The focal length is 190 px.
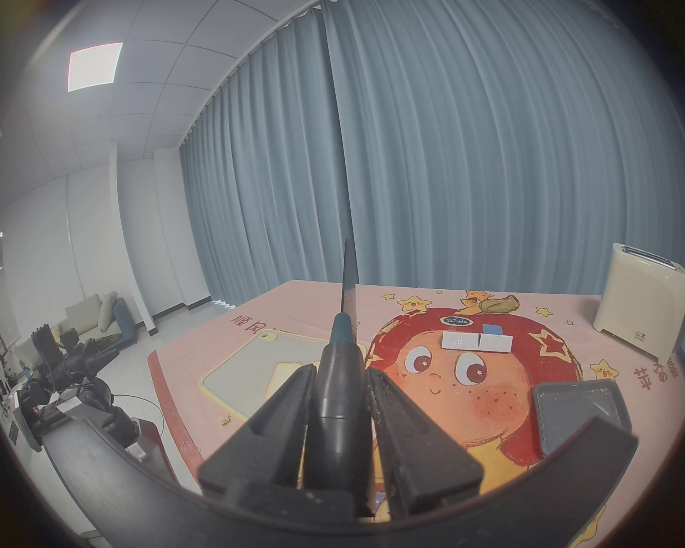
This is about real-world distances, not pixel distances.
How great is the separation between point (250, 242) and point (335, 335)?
6.209 feet

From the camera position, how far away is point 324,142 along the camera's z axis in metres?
0.985

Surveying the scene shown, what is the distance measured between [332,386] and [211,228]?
2.776 meters

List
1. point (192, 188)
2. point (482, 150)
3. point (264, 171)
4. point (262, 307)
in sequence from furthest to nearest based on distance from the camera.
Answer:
point (192, 188)
point (264, 171)
point (482, 150)
point (262, 307)

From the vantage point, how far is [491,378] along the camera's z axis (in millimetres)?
193

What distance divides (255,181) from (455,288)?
1689 millimetres

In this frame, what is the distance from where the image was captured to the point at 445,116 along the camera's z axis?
65.4 cm

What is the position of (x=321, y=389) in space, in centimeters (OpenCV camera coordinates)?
(-0.8, 4.6, 6.6)

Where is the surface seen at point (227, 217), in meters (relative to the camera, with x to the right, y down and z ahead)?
(-1.294, -0.637, 1.827)

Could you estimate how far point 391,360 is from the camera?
277mm

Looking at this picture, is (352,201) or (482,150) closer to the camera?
(482,150)

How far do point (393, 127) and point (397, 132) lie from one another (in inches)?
1.52

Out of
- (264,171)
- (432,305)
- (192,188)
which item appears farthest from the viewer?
(192,188)

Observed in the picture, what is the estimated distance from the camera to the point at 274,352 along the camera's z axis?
0.331 meters

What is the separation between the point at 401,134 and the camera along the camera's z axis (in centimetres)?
81.7

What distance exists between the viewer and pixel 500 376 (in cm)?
19.0

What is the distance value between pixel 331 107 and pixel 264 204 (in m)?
0.920

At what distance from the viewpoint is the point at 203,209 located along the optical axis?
2115 millimetres

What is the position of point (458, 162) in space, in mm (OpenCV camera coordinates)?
(548, -530, 709)

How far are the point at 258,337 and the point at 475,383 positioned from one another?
417mm

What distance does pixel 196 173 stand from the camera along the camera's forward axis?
78.72 inches

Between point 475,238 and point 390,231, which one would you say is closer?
point 475,238
